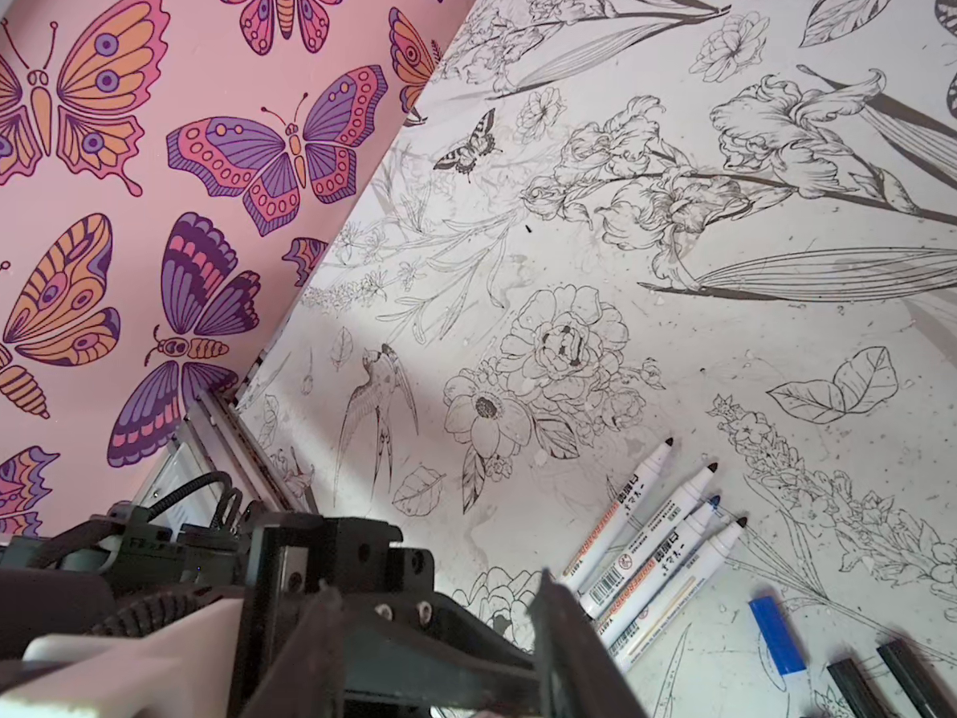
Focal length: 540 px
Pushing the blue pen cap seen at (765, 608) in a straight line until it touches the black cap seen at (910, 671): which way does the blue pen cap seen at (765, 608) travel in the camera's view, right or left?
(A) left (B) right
(B) right
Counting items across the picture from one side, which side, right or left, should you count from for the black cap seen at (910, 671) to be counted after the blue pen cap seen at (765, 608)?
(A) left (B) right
(A) left
